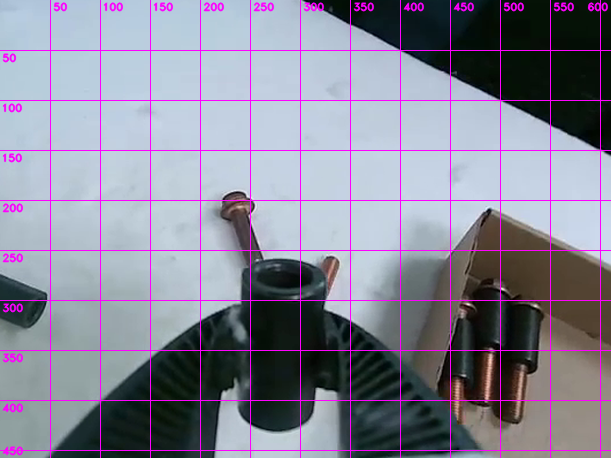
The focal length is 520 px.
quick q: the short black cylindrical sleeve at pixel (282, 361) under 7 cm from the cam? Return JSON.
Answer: {"value": false}
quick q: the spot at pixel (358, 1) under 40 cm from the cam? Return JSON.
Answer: {"value": false}
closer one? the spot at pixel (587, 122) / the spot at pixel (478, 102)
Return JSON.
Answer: {"value": "spot at pixel (478, 102)"}
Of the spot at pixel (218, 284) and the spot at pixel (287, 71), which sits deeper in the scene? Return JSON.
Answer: {"value": "spot at pixel (287, 71)"}
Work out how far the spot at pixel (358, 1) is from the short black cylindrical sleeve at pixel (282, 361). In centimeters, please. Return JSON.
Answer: {"value_cm": 48.2}
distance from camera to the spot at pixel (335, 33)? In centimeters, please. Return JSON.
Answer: {"value_cm": 46.1}
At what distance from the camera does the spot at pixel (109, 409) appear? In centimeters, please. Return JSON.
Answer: {"value_cm": 9.1}
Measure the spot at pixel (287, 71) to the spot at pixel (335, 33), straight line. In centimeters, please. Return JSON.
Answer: {"value_cm": 8.3}
